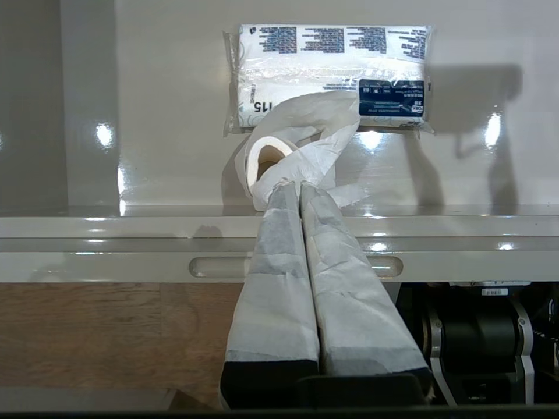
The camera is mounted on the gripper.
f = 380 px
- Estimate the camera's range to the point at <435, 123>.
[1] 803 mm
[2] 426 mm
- 2
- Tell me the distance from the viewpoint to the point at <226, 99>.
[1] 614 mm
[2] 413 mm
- 2
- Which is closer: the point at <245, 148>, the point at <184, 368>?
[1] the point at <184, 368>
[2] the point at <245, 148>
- 2
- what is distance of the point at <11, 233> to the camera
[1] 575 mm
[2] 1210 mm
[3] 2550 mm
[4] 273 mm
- 4
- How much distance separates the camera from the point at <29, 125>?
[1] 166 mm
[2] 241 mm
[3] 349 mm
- 3
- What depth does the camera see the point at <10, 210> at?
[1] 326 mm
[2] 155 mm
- 1
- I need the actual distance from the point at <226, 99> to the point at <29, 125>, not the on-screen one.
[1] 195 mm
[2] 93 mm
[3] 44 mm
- 1
